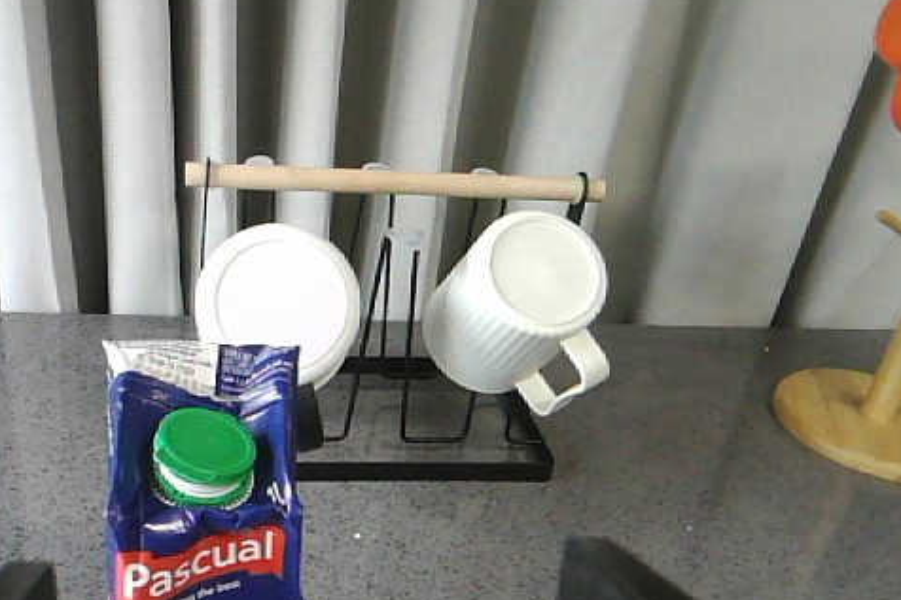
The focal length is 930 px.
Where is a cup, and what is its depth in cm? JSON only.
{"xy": [515, 305], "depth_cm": 49.1}
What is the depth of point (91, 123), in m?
0.671
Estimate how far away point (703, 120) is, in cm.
71.0
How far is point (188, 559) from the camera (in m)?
0.269
